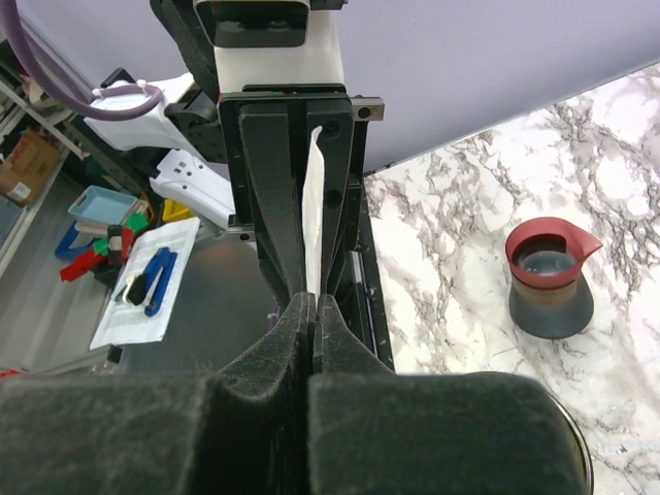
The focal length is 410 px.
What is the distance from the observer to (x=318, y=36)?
176mm

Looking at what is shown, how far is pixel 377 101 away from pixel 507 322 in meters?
0.398

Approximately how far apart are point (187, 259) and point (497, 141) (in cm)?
65.1

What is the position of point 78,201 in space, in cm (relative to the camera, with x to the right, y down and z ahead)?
(-146.0, -28.0, 229.8)

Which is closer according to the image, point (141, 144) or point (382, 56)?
point (141, 144)

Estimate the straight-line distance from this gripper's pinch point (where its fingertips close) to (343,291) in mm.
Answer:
464

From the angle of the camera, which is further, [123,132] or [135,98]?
[123,132]

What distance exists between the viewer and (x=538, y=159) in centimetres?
62.3

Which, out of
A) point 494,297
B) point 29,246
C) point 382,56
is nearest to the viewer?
point 494,297

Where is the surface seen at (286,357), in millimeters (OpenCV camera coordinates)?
(-10, 23, 86)

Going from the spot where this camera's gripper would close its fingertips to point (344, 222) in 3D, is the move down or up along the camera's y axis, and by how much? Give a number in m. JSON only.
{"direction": "up", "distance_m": 0.036}

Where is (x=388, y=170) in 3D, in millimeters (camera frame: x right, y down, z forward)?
(103, -150, 759)

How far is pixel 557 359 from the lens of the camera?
45.3cm

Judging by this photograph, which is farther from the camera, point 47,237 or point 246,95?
point 47,237

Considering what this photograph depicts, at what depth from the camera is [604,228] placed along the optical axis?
0.515 meters

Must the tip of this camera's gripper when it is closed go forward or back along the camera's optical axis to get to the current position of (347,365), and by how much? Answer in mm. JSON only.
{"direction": "back", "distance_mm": 69}

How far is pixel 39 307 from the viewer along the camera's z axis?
2245 millimetres

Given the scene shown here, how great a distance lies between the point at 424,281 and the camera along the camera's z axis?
0.588 metres

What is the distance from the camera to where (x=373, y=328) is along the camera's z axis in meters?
0.582

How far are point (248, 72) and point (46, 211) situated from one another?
288.2 centimetres

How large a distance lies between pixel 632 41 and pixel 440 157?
352 millimetres

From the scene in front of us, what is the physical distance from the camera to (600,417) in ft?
1.330

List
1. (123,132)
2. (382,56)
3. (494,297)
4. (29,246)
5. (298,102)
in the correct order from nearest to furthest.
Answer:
(298,102)
(123,132)
(494,297)
(382,56)
(29,246)

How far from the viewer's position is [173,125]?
0.354 m

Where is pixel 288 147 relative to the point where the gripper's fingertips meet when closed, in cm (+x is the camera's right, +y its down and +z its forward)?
(-1.4, -6.5, 3.2)

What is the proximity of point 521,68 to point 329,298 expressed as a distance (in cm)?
70.5

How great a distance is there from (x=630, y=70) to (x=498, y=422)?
2.888 feet
